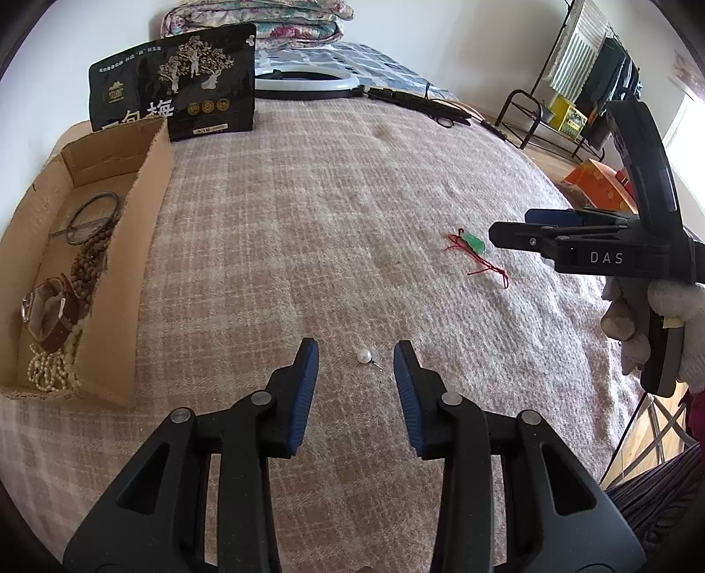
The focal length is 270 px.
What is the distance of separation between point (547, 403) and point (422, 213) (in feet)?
0.70

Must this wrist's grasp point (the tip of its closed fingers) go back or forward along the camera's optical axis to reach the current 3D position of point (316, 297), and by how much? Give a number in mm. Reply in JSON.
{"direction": "forward", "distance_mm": 54}

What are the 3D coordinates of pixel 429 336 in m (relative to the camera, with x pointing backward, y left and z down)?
(-0.185, -0.054, 0.042)

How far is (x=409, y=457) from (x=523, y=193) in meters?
0.39

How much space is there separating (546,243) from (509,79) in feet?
7.60

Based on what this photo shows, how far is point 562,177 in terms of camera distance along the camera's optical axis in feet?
4.73

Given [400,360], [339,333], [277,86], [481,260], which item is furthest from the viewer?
[277,86]

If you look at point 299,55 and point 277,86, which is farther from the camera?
point 299,55

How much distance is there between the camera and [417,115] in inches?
16.76

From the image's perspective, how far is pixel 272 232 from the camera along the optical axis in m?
0.21

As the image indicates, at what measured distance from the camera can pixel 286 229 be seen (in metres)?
0.21

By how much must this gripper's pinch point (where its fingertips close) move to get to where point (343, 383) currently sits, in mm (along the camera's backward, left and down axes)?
(-26, 6, 29)

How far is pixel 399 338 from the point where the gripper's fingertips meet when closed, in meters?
0.06

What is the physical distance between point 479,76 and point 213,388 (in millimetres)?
2257

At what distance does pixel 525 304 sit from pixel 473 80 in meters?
2.05

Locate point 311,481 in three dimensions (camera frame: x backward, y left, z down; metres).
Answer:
(-0.120, 0.024, 0.114)

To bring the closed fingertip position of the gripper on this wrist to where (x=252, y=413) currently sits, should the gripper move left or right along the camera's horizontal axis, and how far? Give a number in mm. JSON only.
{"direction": "left", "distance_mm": 29}

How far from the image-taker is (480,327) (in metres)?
0.20

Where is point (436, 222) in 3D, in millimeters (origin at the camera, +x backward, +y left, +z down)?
(-254, -81, -54)

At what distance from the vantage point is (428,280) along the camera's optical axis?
0.21m

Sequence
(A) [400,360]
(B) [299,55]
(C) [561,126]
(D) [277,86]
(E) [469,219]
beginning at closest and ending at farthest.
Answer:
(A) [400,360]
(E) [469,219]
(D) [277,86]
(B) [299,55]
(C) [561,126]

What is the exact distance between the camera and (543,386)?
176 mm

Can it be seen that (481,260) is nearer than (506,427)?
No

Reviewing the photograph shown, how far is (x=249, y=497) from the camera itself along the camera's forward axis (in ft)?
0.13

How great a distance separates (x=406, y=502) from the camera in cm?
11.9

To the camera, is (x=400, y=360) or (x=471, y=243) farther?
(x=471, y=243)
